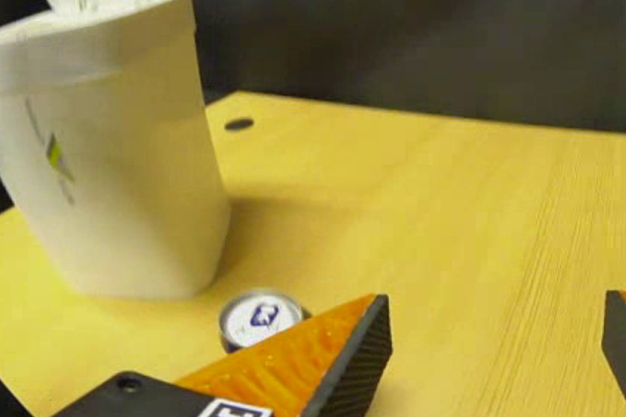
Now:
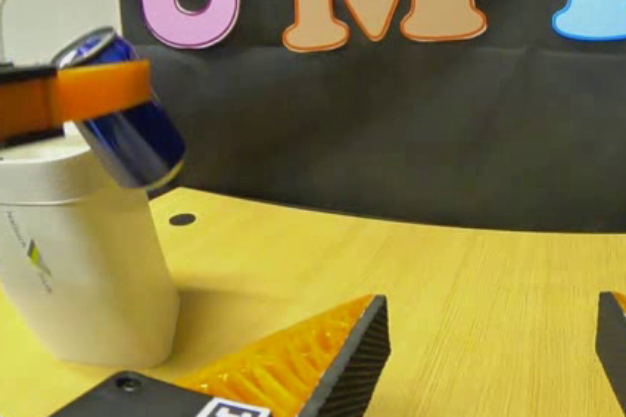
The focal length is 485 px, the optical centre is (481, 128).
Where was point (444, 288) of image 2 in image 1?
[532, 194]
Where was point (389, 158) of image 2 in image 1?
[475, 51]
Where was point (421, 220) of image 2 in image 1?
[507, 120]
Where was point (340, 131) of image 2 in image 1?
[422, 22]
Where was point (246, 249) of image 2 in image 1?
[314, 150]
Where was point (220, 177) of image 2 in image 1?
[283, 78]
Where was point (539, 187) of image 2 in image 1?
out of view
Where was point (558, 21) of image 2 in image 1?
out of view
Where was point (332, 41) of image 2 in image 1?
out of view
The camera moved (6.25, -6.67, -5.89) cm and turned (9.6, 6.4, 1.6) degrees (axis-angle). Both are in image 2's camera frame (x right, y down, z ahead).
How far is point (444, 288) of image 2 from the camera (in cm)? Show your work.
In image 1: (532, 194)
Lens distortion: too large to triangulate
Depth ≈ 61.0 cm
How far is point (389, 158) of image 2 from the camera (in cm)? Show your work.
In image 1: (475, 51)
Lens distortion: too large to triangulate
Depth ≈ 82.4 cm
